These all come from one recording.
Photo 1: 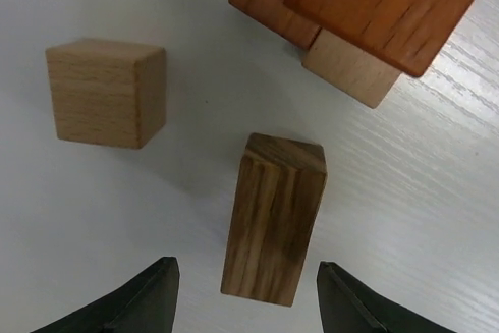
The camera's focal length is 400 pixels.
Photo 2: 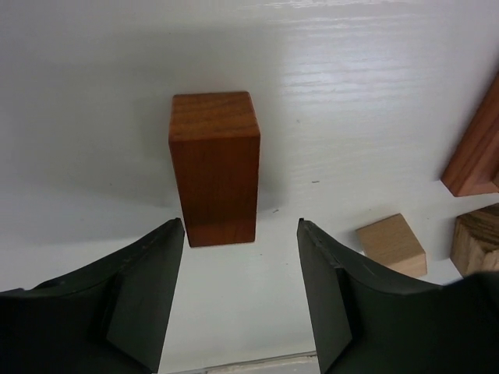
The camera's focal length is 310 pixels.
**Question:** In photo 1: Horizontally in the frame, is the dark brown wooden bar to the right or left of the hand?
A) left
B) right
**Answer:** B

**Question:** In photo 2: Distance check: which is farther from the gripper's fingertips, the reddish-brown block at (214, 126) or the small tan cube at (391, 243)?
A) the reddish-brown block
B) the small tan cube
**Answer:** B

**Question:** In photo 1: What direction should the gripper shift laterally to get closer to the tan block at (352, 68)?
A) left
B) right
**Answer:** B

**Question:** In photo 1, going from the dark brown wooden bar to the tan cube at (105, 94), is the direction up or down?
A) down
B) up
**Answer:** B

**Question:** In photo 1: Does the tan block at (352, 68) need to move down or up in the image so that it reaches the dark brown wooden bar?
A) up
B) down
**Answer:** B

